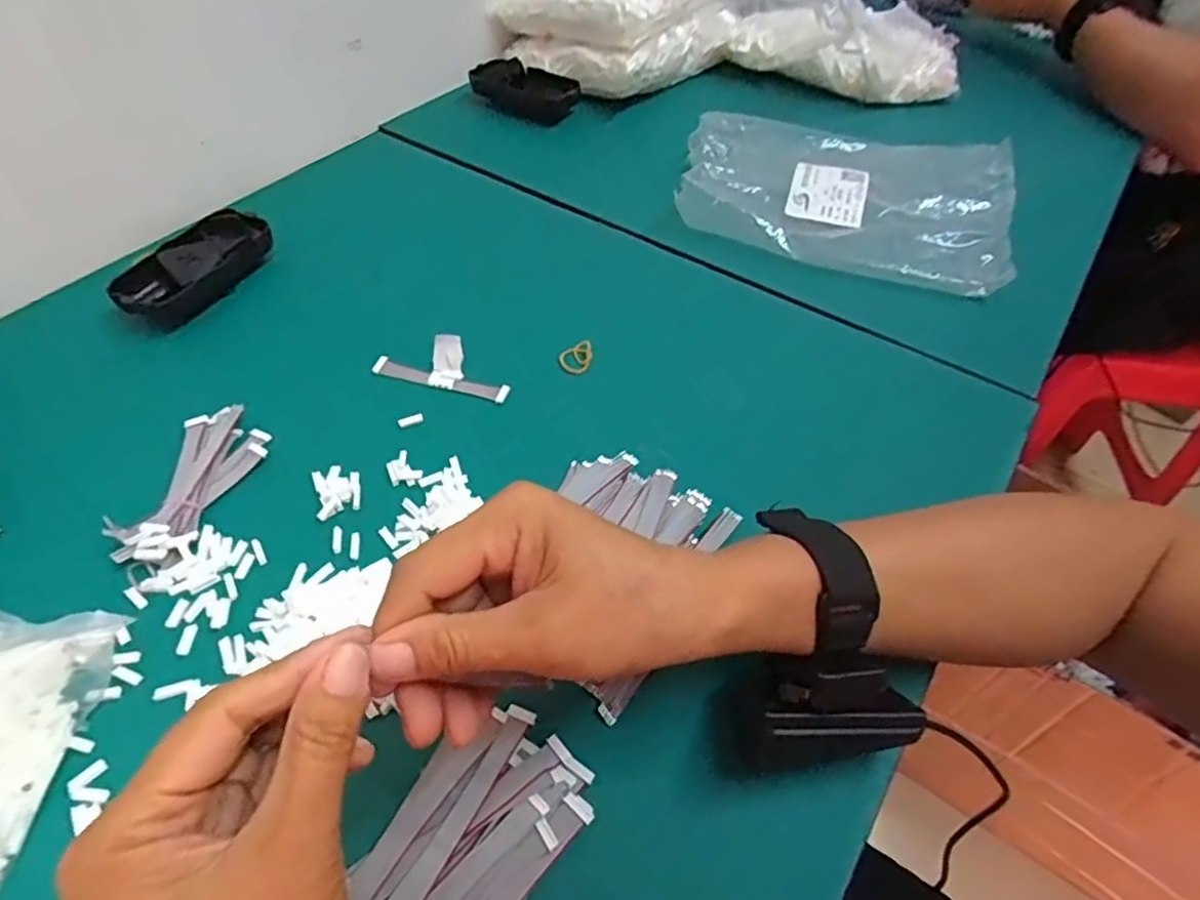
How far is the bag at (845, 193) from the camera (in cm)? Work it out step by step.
Endpoints: (678, 188), (1012, 221)
Physical span ~ 26.9 cm
Apparent span = sqrt((1012 - 678)**2 + (221 - 188)**2) = 336 px
Focal length ~ 650 px
Distance from the camera = focal length * physical span / apparent span = 650 * 26.9 / 336 = 52.0 cm
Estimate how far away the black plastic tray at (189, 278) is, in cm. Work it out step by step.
Endpoints: (130, 315), (264, 219)
Physical span ~ 11.6 cm
Apparent span = sqrt((264 - 130)**2 + (315 - 219)**2) = 165 px
Distance from the camera = focal length * physical span / apparent span = 650 * 11.6 / 165 = 45.7 cm
